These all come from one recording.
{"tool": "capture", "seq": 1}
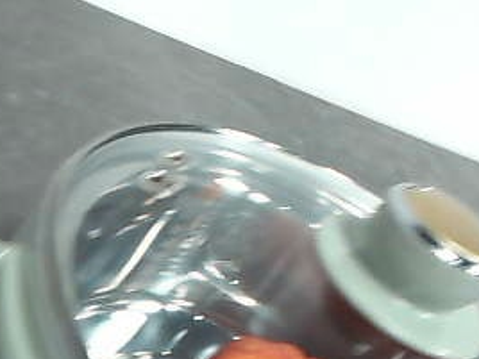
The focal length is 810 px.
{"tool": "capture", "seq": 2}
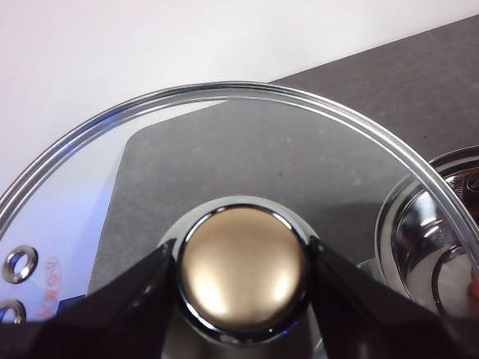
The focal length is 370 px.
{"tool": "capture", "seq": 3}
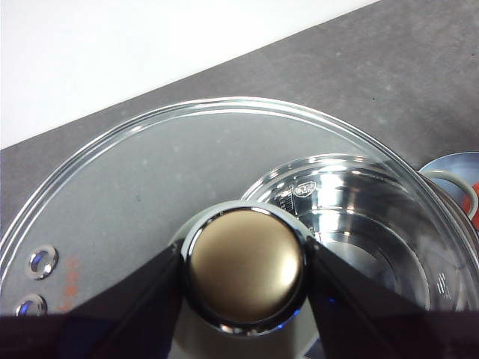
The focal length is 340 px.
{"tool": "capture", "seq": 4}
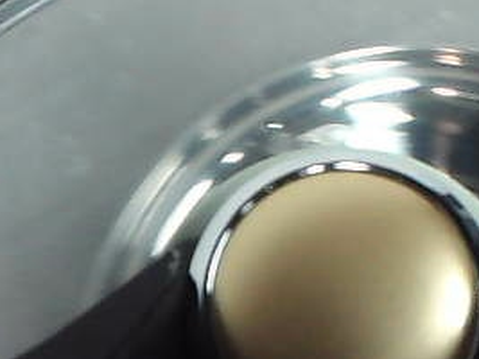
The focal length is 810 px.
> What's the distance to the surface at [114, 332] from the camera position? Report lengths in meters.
0.102 metres
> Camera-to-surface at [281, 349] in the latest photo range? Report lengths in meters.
0.107 metres
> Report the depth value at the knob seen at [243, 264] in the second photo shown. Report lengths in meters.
0.108 metres
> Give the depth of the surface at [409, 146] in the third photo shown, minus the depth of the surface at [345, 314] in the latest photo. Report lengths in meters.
0.460 metres
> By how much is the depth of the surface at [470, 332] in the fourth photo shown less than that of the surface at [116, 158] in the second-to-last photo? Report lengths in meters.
0.086 metres
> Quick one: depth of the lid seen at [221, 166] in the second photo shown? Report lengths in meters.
0.722 metres
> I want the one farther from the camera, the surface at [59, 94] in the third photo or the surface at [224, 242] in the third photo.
the surface at [59, 94] in the third photo
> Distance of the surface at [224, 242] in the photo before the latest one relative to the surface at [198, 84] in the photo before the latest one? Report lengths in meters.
0.718 metres
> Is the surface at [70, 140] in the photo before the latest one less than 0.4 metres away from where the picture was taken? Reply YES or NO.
NO
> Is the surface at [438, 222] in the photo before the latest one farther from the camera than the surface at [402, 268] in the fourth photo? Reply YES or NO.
YES
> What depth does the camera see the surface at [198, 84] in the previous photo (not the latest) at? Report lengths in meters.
0.778 metres
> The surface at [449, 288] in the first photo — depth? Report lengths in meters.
0.266 metres
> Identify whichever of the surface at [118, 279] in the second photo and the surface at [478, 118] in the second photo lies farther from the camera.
the surface at [478, 118] in the second photo
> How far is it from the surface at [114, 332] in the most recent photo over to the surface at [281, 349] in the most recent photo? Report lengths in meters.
0.021 metres
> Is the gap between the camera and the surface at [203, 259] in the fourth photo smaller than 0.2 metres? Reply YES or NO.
YES
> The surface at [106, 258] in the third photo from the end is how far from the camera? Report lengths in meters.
0.659 metres
